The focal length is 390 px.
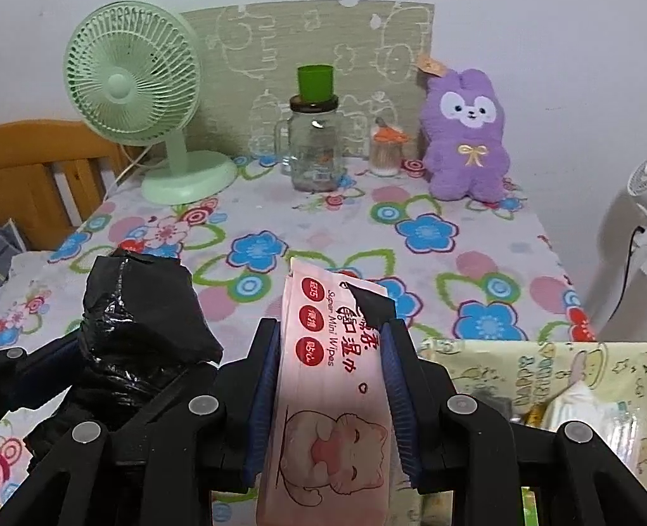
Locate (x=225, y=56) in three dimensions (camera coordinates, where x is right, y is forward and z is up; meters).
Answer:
(-0.174, 0.596, 0.356)

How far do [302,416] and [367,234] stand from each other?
409 millimetres

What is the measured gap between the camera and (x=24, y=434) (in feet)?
0.869

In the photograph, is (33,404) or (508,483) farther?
(33,404)

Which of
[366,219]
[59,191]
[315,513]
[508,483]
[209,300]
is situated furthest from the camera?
[59,191]

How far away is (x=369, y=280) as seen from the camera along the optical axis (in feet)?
1.412

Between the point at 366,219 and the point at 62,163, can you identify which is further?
the point at 62,163

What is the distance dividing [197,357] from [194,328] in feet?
0.033

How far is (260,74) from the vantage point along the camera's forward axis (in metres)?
0.614

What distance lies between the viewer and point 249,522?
0.232m

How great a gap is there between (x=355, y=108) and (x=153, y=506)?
666 mm

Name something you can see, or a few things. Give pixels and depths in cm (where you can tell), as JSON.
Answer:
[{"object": "green fan", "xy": [137, 96], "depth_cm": 42.9}, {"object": "glass jar", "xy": [313, 153]}, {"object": "pink wipes pack", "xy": [328, 432], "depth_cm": 10.1}, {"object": "purple plush", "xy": [464, 141], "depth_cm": 52.1}]

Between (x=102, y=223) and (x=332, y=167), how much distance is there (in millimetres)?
369

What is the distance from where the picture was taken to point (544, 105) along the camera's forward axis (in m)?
0.578

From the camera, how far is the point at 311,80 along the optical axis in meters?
0.491

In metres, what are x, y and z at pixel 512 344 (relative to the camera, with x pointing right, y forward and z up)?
(0.122, 0.228, -0.055)

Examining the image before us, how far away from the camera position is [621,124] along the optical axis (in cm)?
56.3

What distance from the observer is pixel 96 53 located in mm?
388
